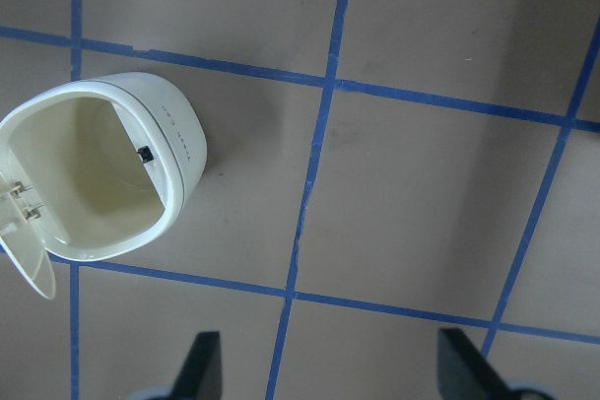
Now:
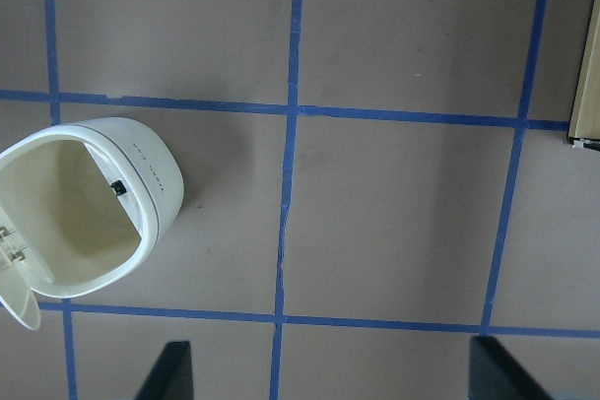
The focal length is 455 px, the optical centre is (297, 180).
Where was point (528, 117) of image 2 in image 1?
[577, 117]
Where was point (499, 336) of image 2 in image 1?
[507, 333]
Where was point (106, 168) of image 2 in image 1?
[134, 132]
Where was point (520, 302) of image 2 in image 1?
[535, 303]
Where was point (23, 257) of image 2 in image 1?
[38, 215]
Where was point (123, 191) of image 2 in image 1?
[150, 158]
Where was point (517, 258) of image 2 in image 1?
[540, 259]
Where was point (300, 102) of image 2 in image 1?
[338, 76]
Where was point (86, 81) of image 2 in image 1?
[111, 29]
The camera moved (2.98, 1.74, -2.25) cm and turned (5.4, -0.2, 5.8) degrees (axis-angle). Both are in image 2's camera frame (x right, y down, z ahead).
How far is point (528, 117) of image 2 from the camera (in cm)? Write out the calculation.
In image 1: (577, 117)
Lens distortion: small
Without the rotation = (577, 117) rotated by (-5.4, 0.2, -5.8) degrees = (570, 132)
Parallax in x = 570 - 528 = 42 px
Pixels from centre = 570 - 297 = 273 px
Depth = (focal length · move right - pixels from centre · move ahead) / parallax = (455 · 2.98 - 273 · (-2.25)) / 42 = (1355.9 - (-614.25)) / 42 = 1970.15 / 42 = 46.9 cm
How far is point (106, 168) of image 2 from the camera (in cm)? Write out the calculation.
In image 1: (134, 132)
Lens distortion: small
Without the rotation = (134, 132) rotated by (-5.4, 0.2, -5.8) degrees = (135, 192)
Parallax in x = 135 - 106 = 29 px
Pixels from centre = 135 - 297 = -162 px
Depth = (focal length · move right - pixels from centre · move ahead) / parallax = (455 · 2.98 - (-162) · (-2.25)) / 29 = (1355.9 - 364.5) / 29 = 991.4 / 29 = 34.2 cm
